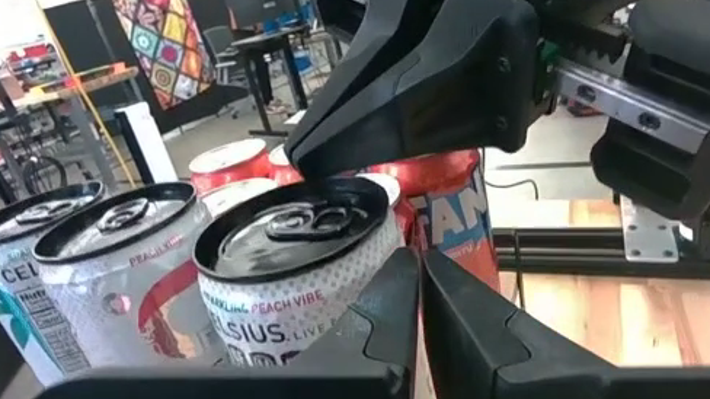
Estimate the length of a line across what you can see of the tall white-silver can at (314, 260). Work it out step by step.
Physical size ≈ 5.8 cm
Opposite edges: (205, 308), (398, 225)
Size in pixels = sqrt((398 - 205)^2 + (308 - 225)^2) = 210 px
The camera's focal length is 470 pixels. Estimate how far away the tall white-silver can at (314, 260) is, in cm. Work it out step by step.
Distance = focal length * physical size / size in pixels = 470 * 5.8 / 210 = 13.0 cm
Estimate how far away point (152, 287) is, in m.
0.147
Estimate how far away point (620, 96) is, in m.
0.138
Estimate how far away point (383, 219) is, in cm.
13.1
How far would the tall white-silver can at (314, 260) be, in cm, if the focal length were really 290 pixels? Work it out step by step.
Distance = focal length * physical size / size in pixels = 290 * 5.8 / 210 = 8.0 cm
